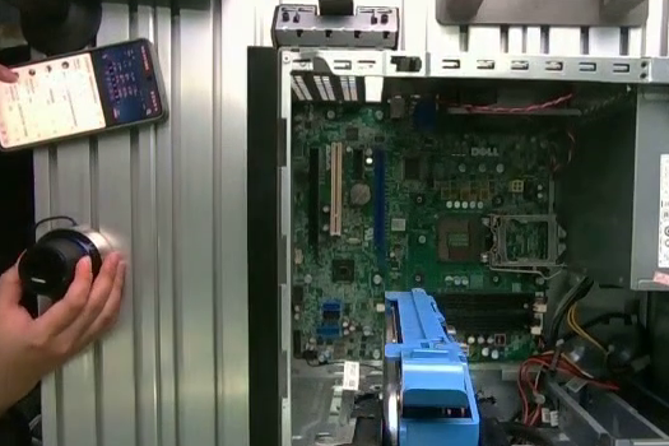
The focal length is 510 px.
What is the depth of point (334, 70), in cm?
31.5
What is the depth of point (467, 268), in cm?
48.1
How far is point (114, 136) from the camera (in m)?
0.48
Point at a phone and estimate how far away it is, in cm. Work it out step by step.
Pixel: (83, 93)
Edges: (67, 55), (83, 135)
Size in pixels = √((83 − 67)² + (135 − 55)²) = 82 px
Real size ≈ 7.5 cm
Depth = focal length × real size / size in pixels = 510 × 7.5 / 82 = 46.6 cm
